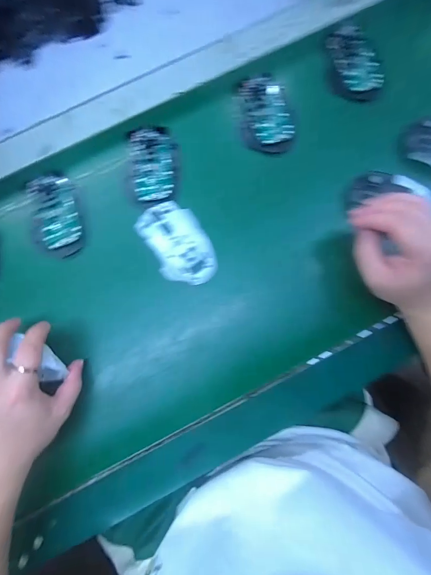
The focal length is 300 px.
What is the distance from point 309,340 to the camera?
15.02 inches

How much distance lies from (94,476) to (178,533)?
4.86 inches

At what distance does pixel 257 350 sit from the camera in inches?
15.26

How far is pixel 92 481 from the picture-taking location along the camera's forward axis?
1.168 feet

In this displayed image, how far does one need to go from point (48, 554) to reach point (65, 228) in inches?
15.04

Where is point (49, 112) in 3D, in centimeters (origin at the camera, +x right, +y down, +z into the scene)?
(-23.8, -25.1, 43.6)

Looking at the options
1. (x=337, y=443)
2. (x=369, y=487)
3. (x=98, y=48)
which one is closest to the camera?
(x=369, y=487)

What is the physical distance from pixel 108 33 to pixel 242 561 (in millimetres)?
666

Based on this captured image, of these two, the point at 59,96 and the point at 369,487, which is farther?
the point at 59,96

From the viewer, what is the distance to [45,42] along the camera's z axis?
447mm

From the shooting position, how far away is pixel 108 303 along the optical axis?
15.23 inches

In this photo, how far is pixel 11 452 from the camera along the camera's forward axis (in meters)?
0.280

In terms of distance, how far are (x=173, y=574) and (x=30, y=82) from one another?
61.5cm

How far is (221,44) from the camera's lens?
0.433 meters

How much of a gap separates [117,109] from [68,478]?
1.586 feet

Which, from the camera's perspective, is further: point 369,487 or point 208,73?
point 208,73

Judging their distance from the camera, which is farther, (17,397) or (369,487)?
(369,487)

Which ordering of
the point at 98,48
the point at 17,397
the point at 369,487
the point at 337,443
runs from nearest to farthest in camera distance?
the point at 17,397, the point at 369,487, the point at 337,443, the point at 98,48

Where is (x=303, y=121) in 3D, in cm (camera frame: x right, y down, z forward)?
(12.4, -23.6, 43.2)

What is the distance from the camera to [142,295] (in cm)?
38.2

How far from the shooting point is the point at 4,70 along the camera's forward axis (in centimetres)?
43.8

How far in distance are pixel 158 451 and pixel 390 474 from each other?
29.6 centimetres

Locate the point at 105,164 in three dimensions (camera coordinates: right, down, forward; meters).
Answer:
(-0.148, -0.166, 0.410)
